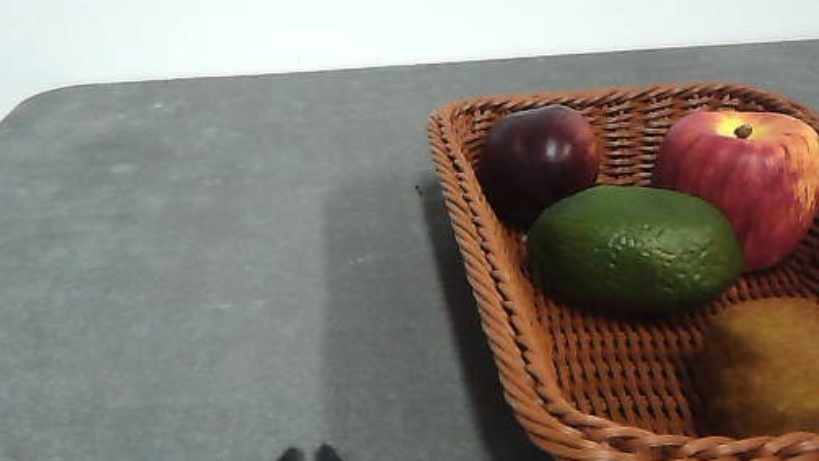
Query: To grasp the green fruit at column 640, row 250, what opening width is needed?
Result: It measures about 2 inches.
